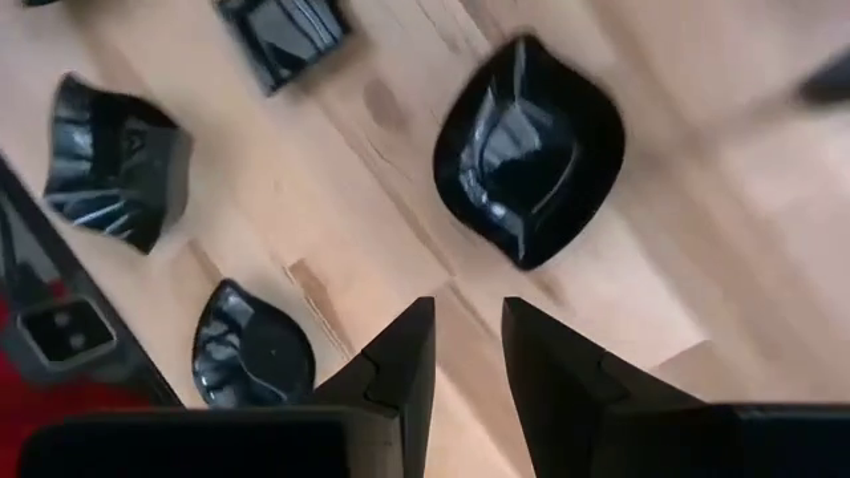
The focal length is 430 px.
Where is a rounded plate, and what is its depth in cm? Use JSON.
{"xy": [253, 348], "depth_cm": 25.7}
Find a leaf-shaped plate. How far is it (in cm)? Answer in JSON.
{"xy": [533, 146], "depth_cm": 20.4}
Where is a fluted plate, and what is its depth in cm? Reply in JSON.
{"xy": [114, 158], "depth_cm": 25.6}
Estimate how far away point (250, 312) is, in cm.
25.5
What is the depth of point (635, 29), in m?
0.21
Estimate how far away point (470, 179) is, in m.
0.21
